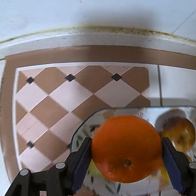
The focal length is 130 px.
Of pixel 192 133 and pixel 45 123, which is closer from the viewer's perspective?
pixel 192 133

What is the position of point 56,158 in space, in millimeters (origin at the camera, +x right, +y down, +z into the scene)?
(-78, 105, 213)

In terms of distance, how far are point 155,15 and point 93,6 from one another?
9.0 centimetres

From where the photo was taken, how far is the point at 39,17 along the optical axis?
0.16 m

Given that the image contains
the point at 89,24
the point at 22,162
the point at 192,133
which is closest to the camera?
the point at 192,133

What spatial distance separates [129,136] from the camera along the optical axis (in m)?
0.09

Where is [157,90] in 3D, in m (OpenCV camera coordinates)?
(0.110, -0.015, 0.227)

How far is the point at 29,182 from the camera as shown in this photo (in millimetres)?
57

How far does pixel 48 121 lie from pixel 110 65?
0.483 feet

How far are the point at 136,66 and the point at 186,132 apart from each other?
14.7 centimetres

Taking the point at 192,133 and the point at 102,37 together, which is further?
the point at 102,37

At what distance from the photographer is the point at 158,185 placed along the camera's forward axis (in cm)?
18.3

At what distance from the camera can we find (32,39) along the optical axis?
200mm

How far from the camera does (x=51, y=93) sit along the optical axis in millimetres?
228

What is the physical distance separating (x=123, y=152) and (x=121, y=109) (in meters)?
0.11

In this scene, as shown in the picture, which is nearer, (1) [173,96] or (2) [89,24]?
(2) [89,24]

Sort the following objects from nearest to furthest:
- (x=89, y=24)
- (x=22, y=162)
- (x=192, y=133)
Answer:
(x=192, y=133), (x=89, y=24), (x=22, y=162)

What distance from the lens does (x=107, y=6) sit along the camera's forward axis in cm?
14.8

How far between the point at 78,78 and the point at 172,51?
0.20m

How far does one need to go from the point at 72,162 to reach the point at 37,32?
8.58 inches

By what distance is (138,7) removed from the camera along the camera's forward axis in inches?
5.66

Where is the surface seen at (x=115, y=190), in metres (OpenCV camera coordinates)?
(0.022, 0.159, 0.186)

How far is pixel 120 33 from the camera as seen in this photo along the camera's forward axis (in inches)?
7.77
